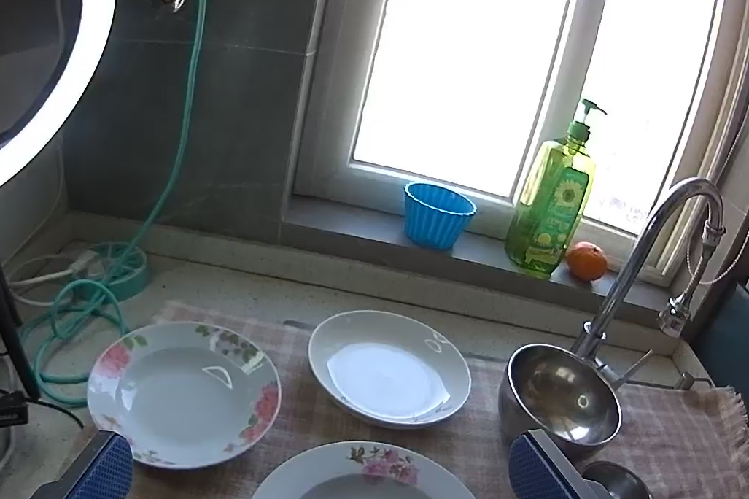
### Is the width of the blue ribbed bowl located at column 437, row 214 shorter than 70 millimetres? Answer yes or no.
no

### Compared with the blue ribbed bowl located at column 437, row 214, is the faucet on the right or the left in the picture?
right

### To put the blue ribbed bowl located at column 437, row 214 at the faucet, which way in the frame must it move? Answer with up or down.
down

